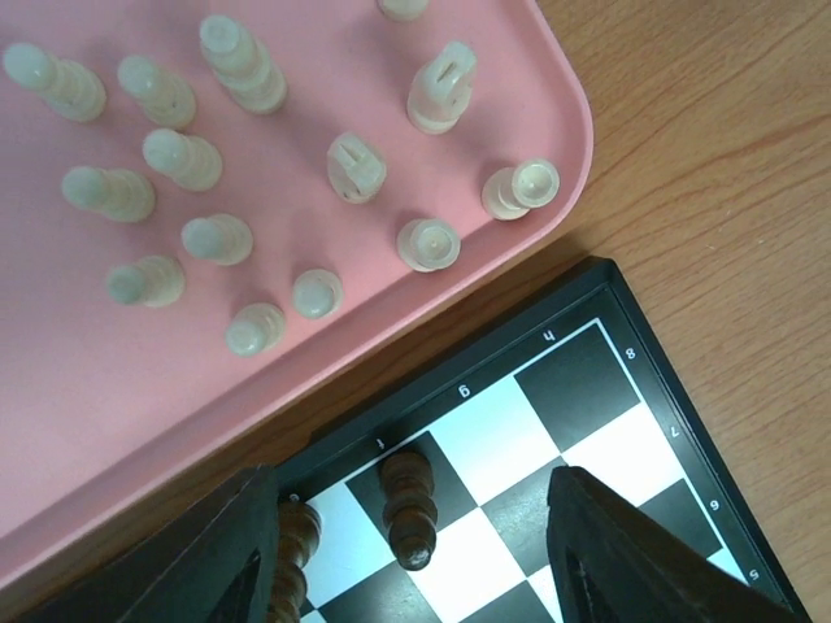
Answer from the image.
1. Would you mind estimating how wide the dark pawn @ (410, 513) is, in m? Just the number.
0.015
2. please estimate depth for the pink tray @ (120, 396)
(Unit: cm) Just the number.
16.5
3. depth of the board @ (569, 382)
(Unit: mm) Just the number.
162
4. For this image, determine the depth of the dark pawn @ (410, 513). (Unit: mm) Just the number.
130
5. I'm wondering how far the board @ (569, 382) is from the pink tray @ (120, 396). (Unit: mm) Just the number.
146
